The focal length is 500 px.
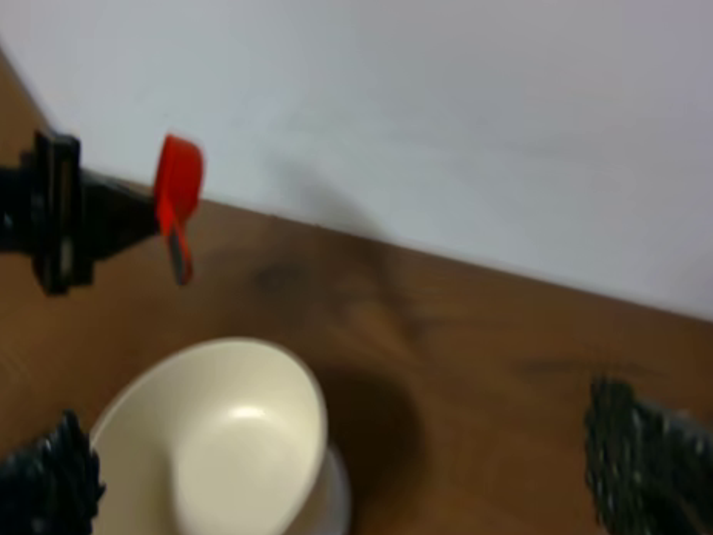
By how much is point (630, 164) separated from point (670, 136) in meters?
0.031

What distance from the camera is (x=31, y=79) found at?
82.8cm

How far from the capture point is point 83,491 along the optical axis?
9.1 cm

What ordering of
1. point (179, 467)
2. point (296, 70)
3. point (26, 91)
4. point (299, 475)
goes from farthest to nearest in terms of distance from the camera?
1. point (26, 91)
2. point (296, 70)
3. point (179, 467)
4. point (299, 475)

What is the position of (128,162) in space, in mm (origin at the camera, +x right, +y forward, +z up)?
(-393, 832, 180)

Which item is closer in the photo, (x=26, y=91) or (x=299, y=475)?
(x=299, y=475)

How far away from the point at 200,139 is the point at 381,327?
1.220 feet

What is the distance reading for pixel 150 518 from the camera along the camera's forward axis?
1.110 feet

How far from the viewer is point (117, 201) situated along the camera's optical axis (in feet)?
1.033

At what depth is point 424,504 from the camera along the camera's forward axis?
1.176ft

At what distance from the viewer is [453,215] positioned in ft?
1.647

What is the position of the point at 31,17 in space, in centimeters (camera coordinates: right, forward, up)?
(-48.2, 70.0, 37.0)

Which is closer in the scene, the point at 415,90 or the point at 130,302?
the point at 415,90

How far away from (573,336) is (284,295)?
0.287 metres

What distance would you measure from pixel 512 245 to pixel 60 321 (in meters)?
0.536

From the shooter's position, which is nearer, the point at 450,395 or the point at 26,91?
the point at 450,395

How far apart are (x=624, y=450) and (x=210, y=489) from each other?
0.344m

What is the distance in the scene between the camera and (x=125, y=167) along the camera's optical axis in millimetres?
849

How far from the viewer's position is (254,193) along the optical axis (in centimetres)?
67.4

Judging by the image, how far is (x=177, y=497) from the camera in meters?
0.358

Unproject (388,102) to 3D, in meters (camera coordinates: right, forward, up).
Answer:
(0.029, 0.455, 0.149)

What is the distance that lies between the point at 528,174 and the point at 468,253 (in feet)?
0.394

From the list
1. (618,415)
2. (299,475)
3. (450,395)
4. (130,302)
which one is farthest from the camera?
(130,302)
